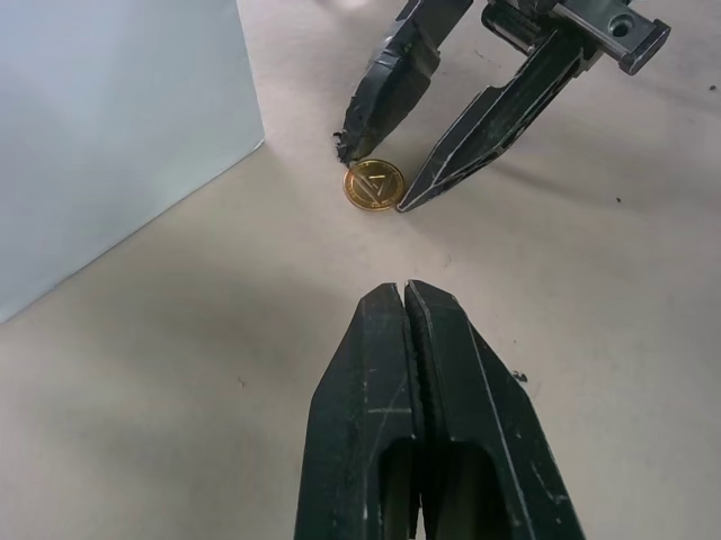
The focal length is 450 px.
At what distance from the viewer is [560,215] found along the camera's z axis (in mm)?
170

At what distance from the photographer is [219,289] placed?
0.15 metres

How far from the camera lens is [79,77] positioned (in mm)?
102

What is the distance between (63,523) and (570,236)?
0.19 meters

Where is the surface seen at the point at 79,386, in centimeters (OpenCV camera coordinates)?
(-8.6, 3.6, 13.5)

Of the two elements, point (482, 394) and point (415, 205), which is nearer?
point (482, 394)

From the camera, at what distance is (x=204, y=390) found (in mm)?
137

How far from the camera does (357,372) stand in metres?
0.07

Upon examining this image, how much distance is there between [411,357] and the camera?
0.07 m

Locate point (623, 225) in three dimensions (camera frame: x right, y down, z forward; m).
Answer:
(0.101, -0.017, 0.170)

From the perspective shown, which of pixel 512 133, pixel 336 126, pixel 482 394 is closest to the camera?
pixel 482 394

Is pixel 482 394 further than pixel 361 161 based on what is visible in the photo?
No

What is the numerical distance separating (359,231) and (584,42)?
9.2 centimetres

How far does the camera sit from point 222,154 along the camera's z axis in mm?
162

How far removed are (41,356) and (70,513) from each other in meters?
0.05

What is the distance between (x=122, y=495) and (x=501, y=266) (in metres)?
0.14

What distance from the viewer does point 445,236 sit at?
0.17 metres

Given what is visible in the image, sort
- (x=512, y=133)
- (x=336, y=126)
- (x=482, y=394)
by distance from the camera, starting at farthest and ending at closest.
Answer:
1. (x=336, y=126)
2. (x=512, y=133)
3. (x=482, y=394)

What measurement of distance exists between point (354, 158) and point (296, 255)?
0.147 ft

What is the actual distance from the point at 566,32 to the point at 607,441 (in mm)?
127

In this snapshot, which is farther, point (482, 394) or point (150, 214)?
point (150, 214)

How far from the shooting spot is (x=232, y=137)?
0.16 meters

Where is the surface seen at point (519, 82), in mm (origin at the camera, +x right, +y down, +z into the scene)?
(50, -58, 137)
